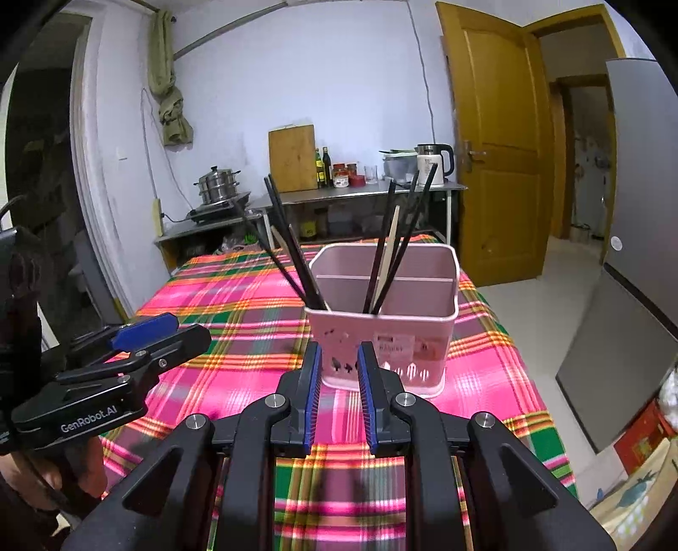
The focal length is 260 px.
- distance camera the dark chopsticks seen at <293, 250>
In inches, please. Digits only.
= 9.7
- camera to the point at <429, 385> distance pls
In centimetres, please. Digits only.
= 25.7
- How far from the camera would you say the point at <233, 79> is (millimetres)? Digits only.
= 1272
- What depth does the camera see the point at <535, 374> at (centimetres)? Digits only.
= 94.7
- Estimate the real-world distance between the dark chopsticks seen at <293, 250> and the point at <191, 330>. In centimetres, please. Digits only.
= 13.3
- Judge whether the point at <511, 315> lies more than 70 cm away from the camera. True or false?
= True
